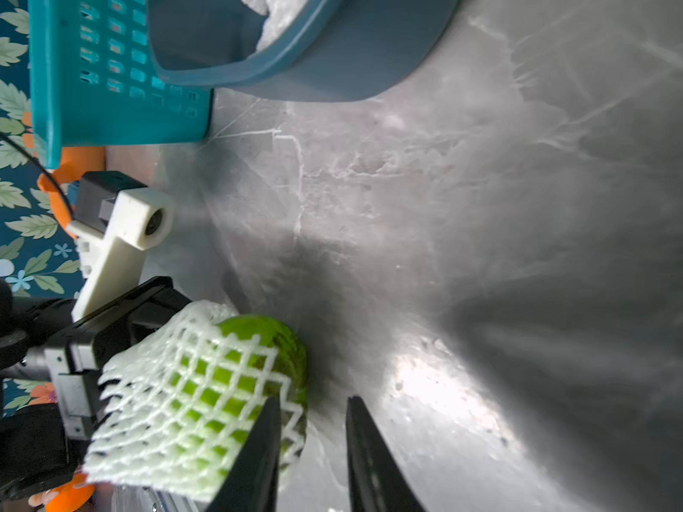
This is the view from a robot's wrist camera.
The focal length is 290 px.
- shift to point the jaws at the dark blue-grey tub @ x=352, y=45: 1 inch to the right, 4 inches up
